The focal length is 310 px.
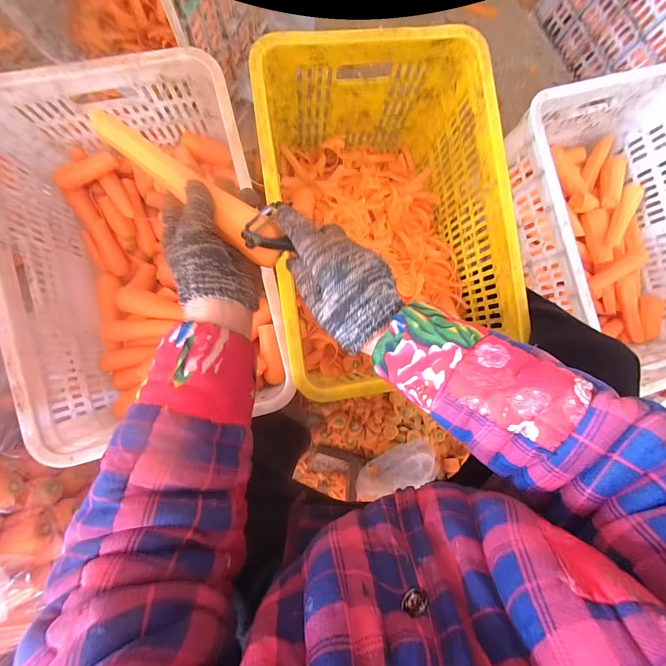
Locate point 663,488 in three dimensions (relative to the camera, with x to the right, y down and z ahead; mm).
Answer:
(188, 88, 178)

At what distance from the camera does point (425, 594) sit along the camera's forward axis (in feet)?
0.58

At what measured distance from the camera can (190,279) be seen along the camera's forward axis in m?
0.25

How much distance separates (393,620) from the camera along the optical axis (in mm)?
164

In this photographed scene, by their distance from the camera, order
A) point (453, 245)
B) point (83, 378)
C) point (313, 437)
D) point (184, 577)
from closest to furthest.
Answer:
point (184, 577) → point (83, 378) → point (453, 245) → point (313, 437)

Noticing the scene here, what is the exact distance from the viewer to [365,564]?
0.628ft

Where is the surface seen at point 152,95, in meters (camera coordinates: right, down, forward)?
(-0.281, -0.369, 0.487)

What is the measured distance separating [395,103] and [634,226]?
0.59 metres

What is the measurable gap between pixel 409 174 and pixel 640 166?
47.9 cm

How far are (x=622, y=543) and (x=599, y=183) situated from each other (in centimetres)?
80.8

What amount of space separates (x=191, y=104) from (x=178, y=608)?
0.65 metres

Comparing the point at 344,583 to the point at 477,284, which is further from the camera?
the point at 477,284

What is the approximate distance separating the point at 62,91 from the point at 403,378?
0.63 metres

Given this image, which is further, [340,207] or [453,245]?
[453,245]

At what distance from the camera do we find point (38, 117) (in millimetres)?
480

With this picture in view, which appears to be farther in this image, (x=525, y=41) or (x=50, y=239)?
(x=525, y=41)

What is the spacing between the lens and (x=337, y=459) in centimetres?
70.3

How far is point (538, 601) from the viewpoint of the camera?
14.4cm

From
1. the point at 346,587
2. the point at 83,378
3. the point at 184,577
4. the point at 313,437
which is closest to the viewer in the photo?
the point at 346,587

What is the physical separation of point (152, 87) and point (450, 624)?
69.4cm

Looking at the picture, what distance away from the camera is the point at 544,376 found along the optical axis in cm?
22.0

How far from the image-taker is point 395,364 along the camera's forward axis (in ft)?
0.83

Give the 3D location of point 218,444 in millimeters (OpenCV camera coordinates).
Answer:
(-87, 85, 238)
